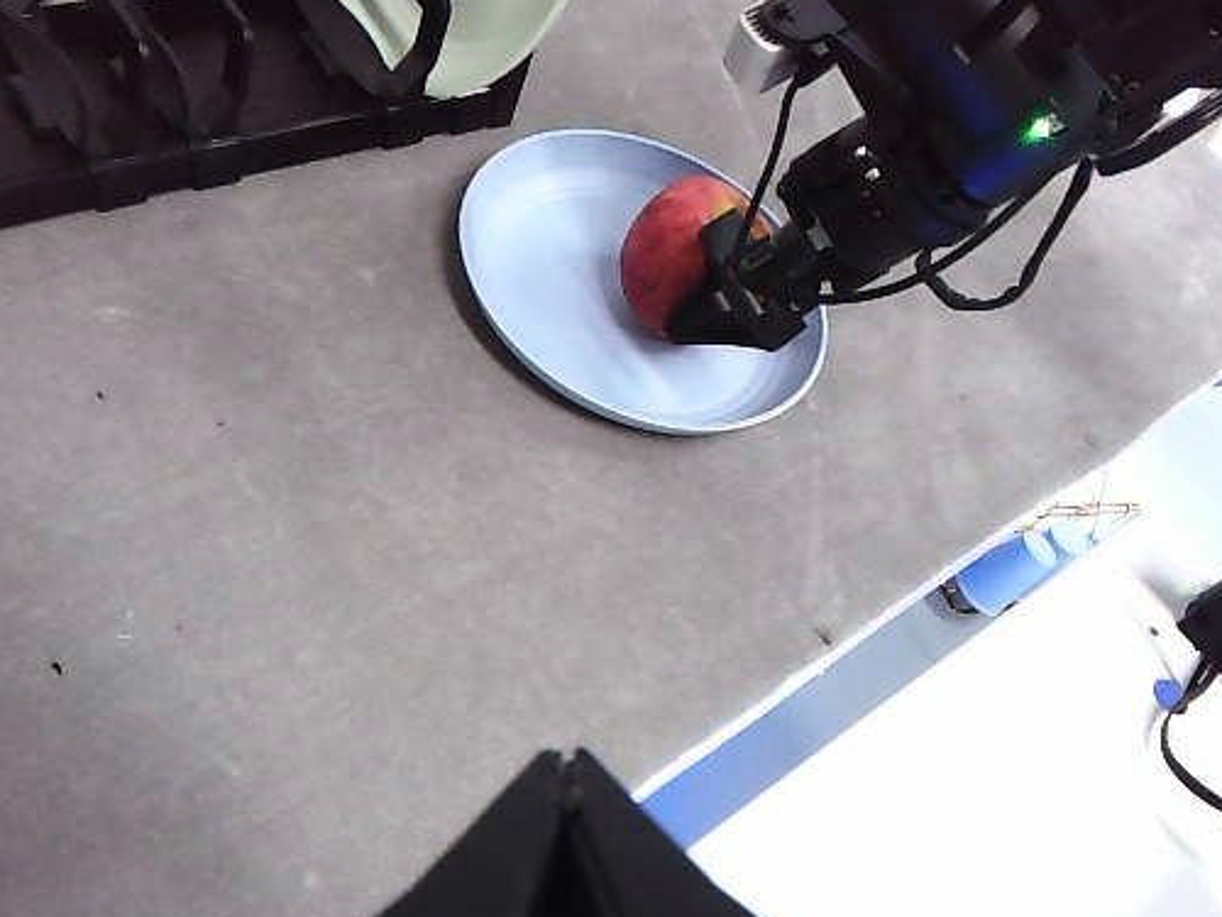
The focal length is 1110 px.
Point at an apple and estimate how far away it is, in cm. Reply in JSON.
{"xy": [661, 255], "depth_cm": 52.2}
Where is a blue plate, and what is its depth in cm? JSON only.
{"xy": [553, 204], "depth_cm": 58.2}
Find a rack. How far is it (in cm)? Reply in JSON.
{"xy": [118, 96], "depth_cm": 50.8}
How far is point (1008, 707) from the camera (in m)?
0.506
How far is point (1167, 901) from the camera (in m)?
0.479
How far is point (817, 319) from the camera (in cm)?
58.2
